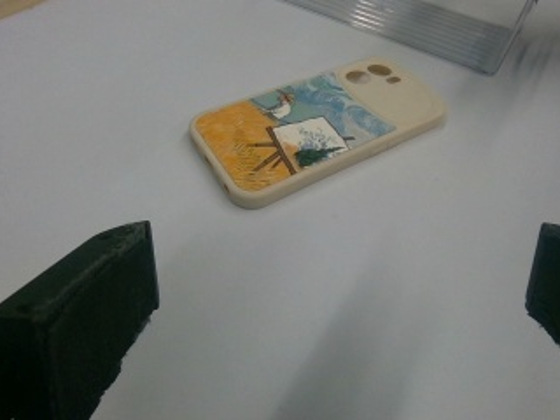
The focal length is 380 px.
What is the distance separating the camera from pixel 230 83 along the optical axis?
0.952ft

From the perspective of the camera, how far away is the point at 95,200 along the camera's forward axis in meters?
0.223

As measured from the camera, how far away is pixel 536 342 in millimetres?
176

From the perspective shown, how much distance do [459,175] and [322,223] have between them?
0.099 meters

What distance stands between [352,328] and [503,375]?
72 millimetres

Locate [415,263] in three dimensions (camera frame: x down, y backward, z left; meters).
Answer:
(0.029, -0.201, -0.073)

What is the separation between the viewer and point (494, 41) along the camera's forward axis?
1.107 feet

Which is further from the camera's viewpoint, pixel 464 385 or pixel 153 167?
pixel 153 167

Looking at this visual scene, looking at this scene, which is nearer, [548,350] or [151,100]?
[548,350]

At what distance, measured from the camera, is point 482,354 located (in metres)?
0.172

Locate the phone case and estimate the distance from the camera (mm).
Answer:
[317, 132], 243 mm

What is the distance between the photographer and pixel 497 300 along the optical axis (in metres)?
0.189

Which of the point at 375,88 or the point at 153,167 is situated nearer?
the point at 153,167

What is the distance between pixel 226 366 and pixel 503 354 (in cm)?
12.9

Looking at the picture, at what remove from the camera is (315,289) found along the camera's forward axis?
0.628ft

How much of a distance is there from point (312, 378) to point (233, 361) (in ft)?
0.118

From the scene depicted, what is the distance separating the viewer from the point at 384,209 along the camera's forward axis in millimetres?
221

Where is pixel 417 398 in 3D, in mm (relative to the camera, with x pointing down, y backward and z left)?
(83, -162, -60)
